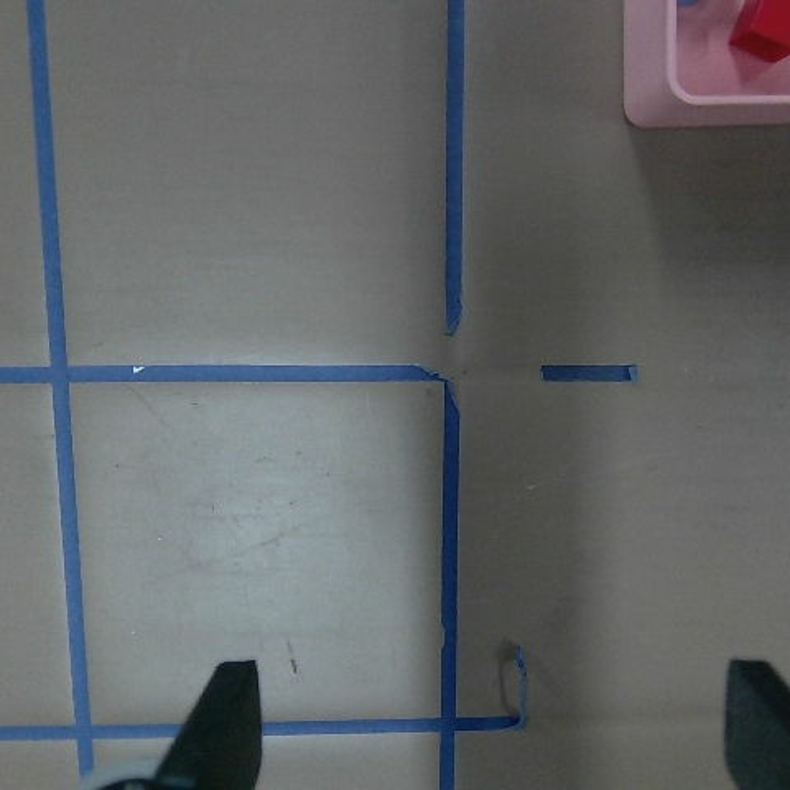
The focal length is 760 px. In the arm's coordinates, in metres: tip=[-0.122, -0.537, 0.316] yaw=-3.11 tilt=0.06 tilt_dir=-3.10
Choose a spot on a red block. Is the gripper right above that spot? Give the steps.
Red block: pixel (772, 25)
Going straight down, the gripper lands at: (432, 432)
Offset right in the image ≈ 0.196 m
Offset up in the image ≈ 0.231 m
Image right, in the arm's axes = (cos(yaw), sin(yaw)) = (cos(-3.11), sin(-3.11)) = (-1.000, -0.032)
Image up, in the arm's axes = (-sin(yaw), cos(yaw)) = (0.032, -1.000)
Move = offset right * image right + offset up * image up = 0.196 * (-1.000, -0.032) + 0.231 * (0.032, -1.000) = (-0.189, -0.237) m
Goal = tip + move = (-0.122, -0.537) + (-0.189, -0.237) = (-0.311, -0.774) m
Distance to move = sqrt((-0.189)^2 + (-0.237)^2) = 0.303 m
Lined up (within 0.02 m)? 0.303 >= 0.02, so no
